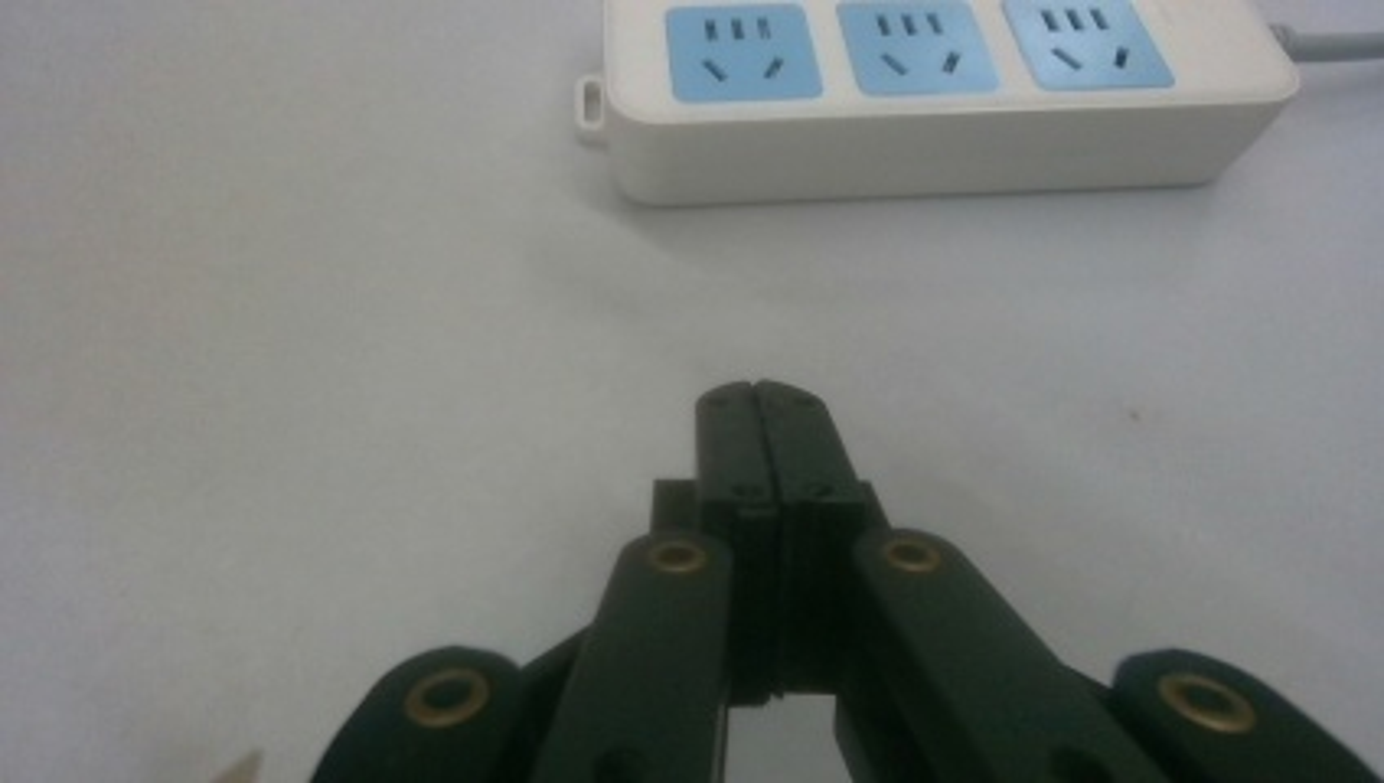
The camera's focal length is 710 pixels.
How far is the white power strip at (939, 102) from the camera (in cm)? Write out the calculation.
True size ~ 17.1 cm
Edges: (579, 102), (1284, 102)
Size in the image = 1284 - 579 = 705 px
Distance from the camera = focal length * true size / size in the image = 710 * 17.1 / 705 = 17.2 cm
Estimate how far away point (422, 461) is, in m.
0.148
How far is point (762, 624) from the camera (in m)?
0.080
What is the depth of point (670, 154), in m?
0.162
